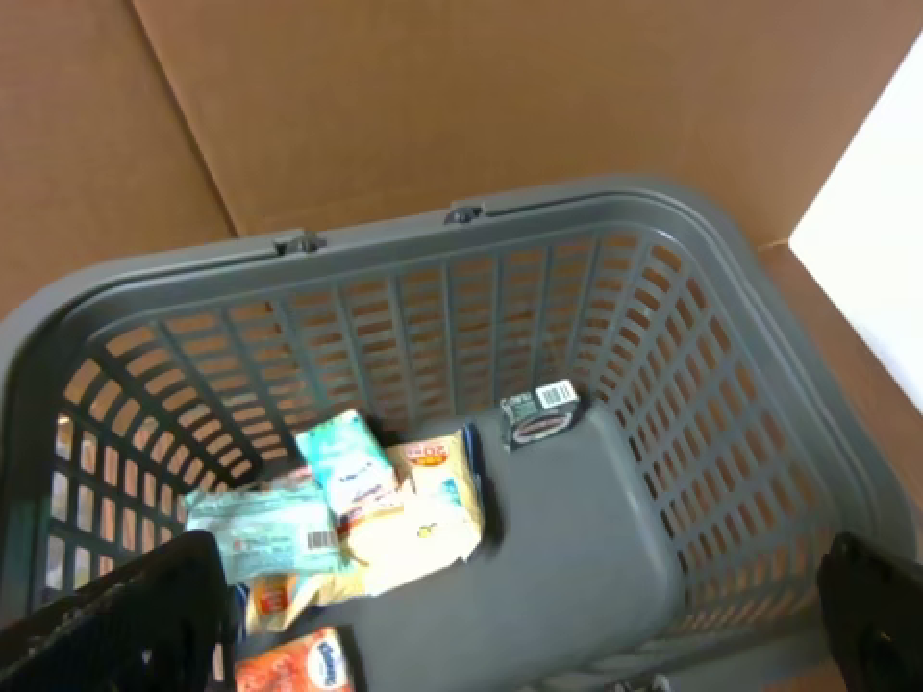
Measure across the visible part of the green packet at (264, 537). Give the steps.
Actual size ≈ 6.2 cm
Edges: (259, 488), (268, 574)
Apparent size = √((268 - 259)² + (574 - 488)²) = 86 px
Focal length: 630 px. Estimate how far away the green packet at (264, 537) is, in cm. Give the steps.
Depth = focal length × actual size / apparent size = 630 × 6.2 / 86 = 45.4 cm
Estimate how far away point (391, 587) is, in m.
0.49
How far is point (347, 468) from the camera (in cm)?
47.9
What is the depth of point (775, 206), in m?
0.72
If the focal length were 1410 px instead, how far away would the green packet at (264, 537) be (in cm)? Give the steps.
Depth = focal length × actual size / apparent size = 1410 × 6.2 / 86 = 101.7 cm
